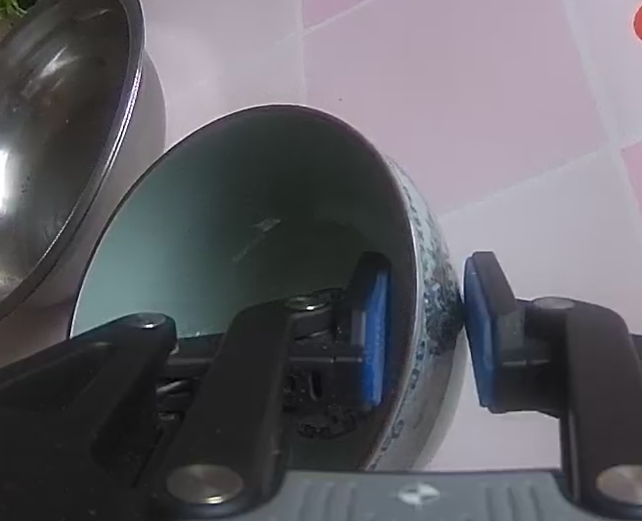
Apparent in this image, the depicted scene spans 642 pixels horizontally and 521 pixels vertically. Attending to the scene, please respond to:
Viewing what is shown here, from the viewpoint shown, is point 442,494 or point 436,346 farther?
point 436,346

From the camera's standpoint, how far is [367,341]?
11.0 centimetres

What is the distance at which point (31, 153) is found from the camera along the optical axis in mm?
358

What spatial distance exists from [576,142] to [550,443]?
0.08 meters

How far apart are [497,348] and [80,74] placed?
0.967 feet

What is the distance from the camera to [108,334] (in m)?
0.10

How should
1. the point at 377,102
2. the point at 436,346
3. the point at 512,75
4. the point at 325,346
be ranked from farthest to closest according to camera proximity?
the point at 377,102
the point at 512,75
the point at 436,346
the point at 325,346

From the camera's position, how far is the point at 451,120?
8.67 inches

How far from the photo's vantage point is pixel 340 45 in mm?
262

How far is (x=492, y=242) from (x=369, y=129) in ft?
0.21

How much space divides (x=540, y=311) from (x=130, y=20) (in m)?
0.22

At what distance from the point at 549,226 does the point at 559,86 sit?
0.04 metres

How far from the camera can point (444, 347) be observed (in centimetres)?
13.6

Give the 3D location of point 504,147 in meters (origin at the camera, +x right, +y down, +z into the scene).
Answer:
(0.053, -0.032, 0.205)

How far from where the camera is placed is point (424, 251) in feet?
0.45

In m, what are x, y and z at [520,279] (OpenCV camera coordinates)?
(0.052, 0.006, 0.190)

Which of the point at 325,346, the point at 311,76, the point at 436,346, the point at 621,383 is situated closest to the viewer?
the point at 621,383

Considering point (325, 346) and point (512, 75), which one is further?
point (512, 75)

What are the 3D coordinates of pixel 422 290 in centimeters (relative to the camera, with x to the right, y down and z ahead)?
(1.8, 0.6, 13.2)

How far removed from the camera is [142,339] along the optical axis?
3.81 inches

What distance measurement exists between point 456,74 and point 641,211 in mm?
80

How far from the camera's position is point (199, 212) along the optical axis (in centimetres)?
19.5
